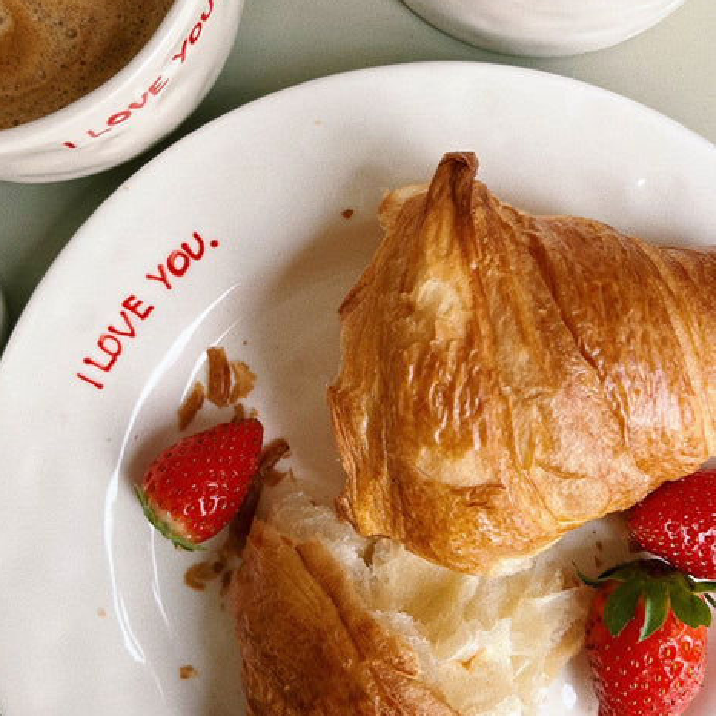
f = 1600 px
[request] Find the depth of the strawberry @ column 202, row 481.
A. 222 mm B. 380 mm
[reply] B.
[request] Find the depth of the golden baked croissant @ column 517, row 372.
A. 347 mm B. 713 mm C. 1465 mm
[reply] A.
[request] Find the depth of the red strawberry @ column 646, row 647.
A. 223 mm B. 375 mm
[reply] B.
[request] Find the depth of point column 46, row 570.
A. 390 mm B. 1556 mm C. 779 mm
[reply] A.
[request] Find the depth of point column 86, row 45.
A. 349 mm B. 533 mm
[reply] A.
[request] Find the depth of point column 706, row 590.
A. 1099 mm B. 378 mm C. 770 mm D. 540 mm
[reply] B.
